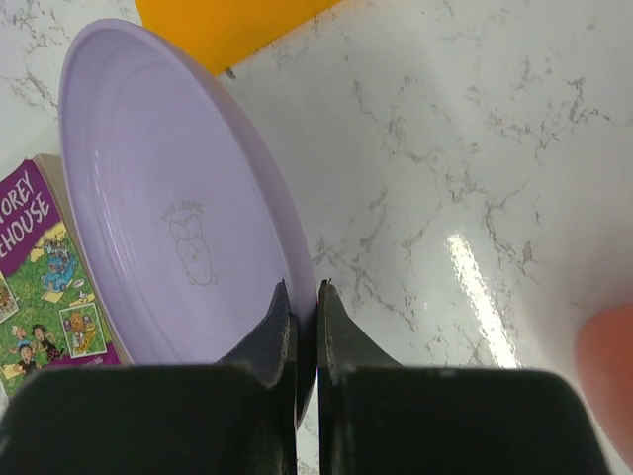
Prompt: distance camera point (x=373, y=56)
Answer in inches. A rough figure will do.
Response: Approximately 10 in

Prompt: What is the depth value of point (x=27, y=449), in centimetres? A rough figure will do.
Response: Approximately 3 cm

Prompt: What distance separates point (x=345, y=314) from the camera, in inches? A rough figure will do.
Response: Approximately 4 in

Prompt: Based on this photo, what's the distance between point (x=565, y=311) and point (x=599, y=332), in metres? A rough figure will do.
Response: Approximately 0.02 m

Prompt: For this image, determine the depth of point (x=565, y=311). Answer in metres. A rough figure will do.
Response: Approximately 0.22 m

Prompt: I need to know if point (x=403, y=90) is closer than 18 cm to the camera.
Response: No

